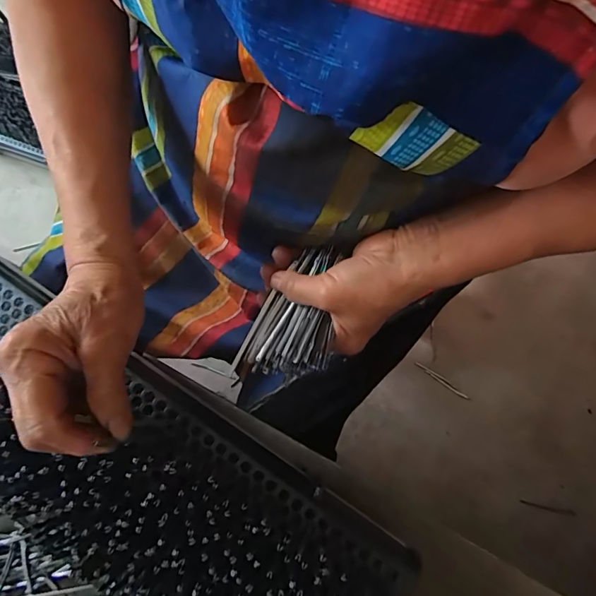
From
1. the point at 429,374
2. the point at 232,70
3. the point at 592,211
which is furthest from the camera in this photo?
the point at 429,374

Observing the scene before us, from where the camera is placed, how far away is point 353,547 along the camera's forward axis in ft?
1.050

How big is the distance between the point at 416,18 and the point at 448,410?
891mm

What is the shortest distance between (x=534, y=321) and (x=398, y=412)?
34.7 centimetres

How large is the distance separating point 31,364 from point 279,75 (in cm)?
19.4

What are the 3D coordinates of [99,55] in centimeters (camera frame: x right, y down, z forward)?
(-13.5, -16.5, 29.5)

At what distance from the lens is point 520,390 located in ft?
3.038

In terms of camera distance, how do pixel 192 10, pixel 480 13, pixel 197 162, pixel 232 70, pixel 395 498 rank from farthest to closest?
pixel 395 498 → pixel 197 162 → pixel 232 70 → pixel 192 10 → pixel 480 13

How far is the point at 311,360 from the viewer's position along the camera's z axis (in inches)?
11.90

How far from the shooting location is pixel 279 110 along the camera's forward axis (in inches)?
10.18

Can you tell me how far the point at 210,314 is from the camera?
47.9cm

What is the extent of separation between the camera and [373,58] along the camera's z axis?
6.25 inches

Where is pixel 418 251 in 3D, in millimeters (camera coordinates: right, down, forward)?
(81, -31, 294)

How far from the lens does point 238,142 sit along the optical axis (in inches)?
10.30

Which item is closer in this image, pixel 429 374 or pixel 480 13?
pixel 480 13

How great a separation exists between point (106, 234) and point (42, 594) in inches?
13.65

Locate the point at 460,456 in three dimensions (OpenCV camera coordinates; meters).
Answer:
(0.337, 0.328, 0.899)

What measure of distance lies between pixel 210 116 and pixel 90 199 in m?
0.095

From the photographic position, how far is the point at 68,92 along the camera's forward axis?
0.280 meters

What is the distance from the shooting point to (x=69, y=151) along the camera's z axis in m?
0.284

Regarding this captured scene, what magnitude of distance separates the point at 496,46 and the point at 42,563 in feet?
1.708

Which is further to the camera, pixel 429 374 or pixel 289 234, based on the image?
pixel 429 374

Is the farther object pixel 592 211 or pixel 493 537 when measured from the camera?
pixel 493 537
